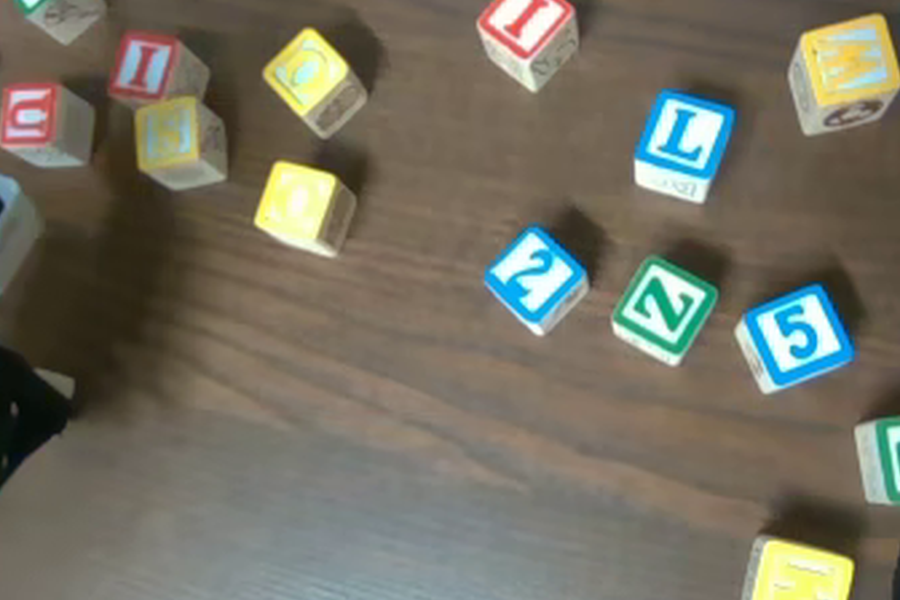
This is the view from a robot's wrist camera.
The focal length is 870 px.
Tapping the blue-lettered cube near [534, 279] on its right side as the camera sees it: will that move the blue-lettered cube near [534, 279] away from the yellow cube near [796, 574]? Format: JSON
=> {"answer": "yes"}
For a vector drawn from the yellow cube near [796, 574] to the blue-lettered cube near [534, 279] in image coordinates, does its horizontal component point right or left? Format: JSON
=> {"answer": "left"}
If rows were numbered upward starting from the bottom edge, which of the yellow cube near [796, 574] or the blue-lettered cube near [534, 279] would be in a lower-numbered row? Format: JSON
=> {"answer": "the yellow cube"}
